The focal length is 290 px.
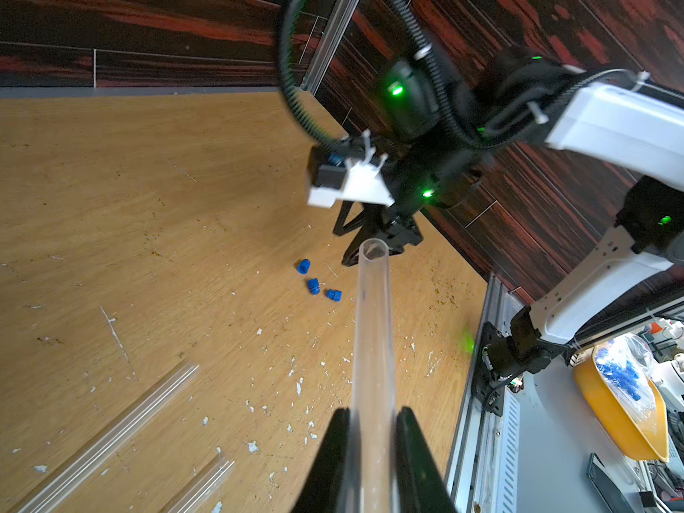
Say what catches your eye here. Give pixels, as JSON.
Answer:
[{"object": "test tube", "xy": [372, 332]}]

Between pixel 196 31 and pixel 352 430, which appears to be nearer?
pixel 352 430

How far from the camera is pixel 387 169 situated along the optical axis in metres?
0.30

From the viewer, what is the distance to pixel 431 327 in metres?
0.54

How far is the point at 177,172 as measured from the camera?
44.4 centimetres

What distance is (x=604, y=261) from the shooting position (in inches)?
14.22

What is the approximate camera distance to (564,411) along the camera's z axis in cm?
61.0

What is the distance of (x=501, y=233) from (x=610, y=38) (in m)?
0.41

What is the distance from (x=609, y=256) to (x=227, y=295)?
50.6cm

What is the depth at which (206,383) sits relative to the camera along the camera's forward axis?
314mm

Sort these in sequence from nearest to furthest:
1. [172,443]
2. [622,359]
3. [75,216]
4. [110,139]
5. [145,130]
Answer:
[172,443] < [75,216] < [110,139] < [145,130] < [622,359]

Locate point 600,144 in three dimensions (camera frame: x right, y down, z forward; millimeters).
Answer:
(241, -98, 247)

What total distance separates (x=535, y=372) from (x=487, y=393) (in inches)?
3.55

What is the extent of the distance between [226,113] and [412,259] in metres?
0.47

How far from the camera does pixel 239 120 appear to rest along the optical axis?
1.932ft

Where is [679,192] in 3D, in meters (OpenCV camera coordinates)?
(0.366, -0.065, 0.278)

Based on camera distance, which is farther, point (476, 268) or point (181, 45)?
point (476, 268)

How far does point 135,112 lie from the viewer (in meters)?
0.47
